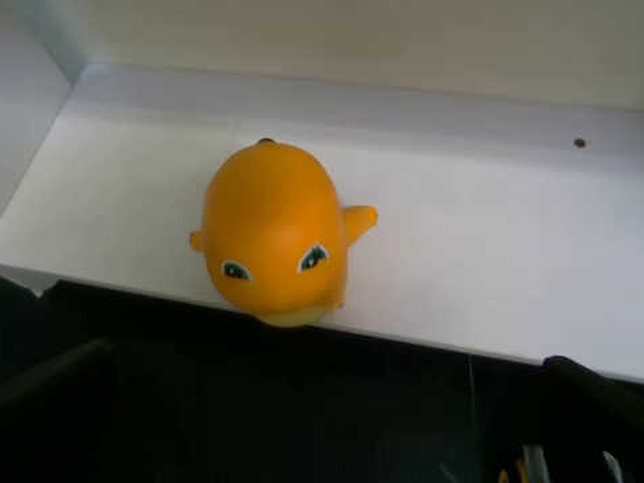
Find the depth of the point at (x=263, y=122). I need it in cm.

Maybe 34.1 cm.

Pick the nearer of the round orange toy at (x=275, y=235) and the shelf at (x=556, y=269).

The round orange toy, I think.

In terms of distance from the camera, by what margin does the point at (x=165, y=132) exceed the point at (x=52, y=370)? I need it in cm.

Something like 26.4 cm.

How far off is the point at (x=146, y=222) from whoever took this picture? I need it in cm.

30.7 cm from the camera.

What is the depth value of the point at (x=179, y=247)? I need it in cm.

Maybe 29.6 cm.

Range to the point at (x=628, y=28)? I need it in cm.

Looks like 27.2 cm.

